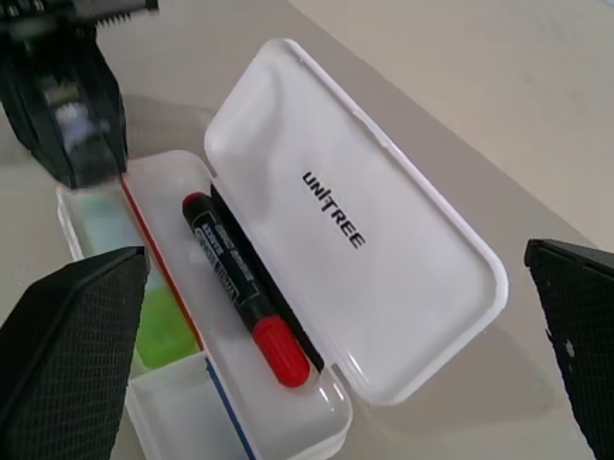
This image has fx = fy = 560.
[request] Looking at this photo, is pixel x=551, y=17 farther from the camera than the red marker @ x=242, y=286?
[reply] yes
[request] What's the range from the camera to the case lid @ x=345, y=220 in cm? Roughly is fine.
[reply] ~28 centimeters
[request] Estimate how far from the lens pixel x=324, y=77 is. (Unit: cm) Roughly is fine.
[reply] ~30 centimeters
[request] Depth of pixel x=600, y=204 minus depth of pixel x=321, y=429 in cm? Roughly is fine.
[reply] ~15 centimeters
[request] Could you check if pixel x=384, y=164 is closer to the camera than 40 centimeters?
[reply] yes
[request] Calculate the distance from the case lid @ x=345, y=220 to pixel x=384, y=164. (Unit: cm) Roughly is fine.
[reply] ~3 centimeters
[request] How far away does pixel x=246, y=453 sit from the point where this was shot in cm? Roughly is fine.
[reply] ~25 centimeters
